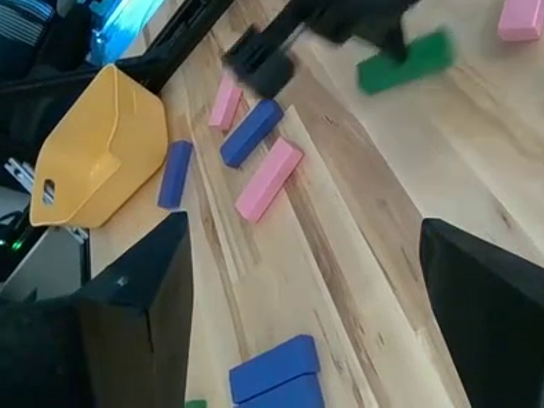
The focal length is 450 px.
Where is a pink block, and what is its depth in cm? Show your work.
Location: (283, 157)
Edges: (243, 217), (292, 145)
Apparent size = sqrt((292 - 243)**2 + (217 - 145)**2) = 87 px
Actual size ~ 7.6 cm
Depth = focal length * actual size / apparent size = 450 * 7.6 / 87 = 39.3 cm
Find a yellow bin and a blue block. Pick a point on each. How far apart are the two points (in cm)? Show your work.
Yellow bin: at (127, 110), depth ~ 50.8 cm
Blue block: at (258, 124), depth ~ 42.0 cm
Offset across the image ~ 15.8 cm
Depth offset = 50.8 - 42.0 = 8.8 cm
Straight-line distance = sqrt(offset across the image**2 + depth offset**2) = sqrt(15.8**2 + 8.8**2) = 18.1 cm
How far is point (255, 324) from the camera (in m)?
0.359
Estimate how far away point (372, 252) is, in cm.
31.1
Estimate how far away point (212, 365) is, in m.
0.376
